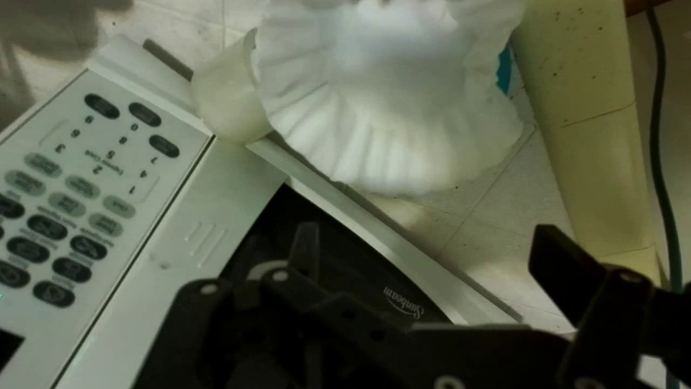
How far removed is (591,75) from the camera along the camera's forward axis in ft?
0.744

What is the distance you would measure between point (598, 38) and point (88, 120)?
10.92 inches

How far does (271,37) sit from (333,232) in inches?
6.37

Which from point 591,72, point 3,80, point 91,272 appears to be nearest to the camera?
point 91,272

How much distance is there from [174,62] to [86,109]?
8.4cm

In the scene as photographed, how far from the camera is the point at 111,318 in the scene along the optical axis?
6.86 inches

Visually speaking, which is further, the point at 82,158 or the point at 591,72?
the point at 591,72

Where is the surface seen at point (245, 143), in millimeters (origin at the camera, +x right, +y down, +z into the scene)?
(-68, -34, 260)

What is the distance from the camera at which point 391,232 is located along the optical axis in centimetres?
34.2

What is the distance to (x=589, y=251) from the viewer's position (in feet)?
1.115

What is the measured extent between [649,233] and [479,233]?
0.126 m

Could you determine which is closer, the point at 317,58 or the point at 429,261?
the point at 317,58

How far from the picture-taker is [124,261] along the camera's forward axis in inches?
7.72

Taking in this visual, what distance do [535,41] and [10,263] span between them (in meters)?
0.278

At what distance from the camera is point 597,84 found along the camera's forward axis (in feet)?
0.754

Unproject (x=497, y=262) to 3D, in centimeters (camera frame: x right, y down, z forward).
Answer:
(14.4, 6.5, 38.4)

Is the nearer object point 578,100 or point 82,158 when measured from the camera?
point 82,158

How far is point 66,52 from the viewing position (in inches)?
11.69

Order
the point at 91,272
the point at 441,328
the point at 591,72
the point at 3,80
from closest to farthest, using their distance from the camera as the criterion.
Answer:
the point at 441,328 → the point at 91,272 → the point at 591,72 → the point at 3,80

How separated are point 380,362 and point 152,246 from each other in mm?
161

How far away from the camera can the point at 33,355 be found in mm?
162

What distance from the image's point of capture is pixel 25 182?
0.185 metres

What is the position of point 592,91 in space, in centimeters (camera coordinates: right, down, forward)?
(14.3, -6.1, 23.4)
